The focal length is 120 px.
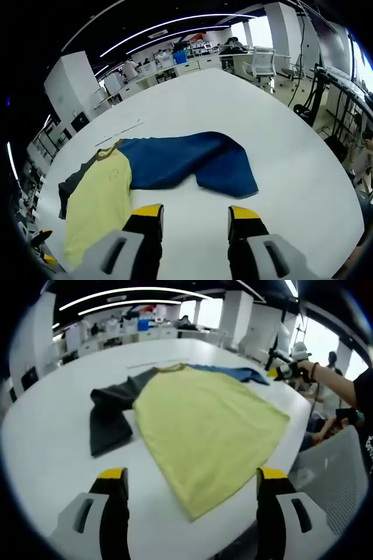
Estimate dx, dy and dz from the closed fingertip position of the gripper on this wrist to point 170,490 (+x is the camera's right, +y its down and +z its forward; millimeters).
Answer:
(-25, 48, 20)

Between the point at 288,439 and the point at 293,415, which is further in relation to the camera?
the point at 293,415

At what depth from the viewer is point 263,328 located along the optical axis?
299.5 centimetres

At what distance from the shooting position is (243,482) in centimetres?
16.0

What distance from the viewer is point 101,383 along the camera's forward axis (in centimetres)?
32.1

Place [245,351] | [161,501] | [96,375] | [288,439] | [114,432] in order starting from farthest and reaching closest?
[245,351] → [96,375] → [288,439] → [114,432] → [161,501]

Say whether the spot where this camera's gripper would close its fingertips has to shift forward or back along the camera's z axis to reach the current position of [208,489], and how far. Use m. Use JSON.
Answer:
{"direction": "forward", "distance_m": 0.026}

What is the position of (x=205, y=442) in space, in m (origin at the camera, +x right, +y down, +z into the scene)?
(0.023, 0.044, 0.209)

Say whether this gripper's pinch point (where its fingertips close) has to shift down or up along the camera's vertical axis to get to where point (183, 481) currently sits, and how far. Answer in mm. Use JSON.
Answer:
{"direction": "down", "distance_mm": 38}

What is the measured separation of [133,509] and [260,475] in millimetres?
153

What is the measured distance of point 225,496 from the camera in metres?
0.14

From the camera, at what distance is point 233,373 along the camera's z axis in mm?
467

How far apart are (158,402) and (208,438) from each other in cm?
13.7

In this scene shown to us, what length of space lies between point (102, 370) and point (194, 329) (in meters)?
2.66

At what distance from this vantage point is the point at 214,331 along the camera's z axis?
213.1 centimetres

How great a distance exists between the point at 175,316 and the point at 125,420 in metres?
6.50

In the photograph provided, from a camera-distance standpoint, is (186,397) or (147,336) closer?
(186,397)

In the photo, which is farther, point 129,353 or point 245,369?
point 129,353

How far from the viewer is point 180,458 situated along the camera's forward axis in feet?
0.60

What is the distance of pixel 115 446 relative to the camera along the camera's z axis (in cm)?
17.9

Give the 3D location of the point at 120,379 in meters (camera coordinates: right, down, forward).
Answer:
(-0.227, -0.121, 0.342)

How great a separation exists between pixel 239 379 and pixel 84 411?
497mm

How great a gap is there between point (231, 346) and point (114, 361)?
3841mm

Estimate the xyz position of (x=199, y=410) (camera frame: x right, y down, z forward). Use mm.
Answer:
(17, -16, 269)

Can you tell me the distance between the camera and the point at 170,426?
227 millimetres

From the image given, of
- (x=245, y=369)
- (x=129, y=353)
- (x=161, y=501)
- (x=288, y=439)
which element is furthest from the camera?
(x=129, y=353)

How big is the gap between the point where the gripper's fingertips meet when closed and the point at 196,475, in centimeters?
5.3
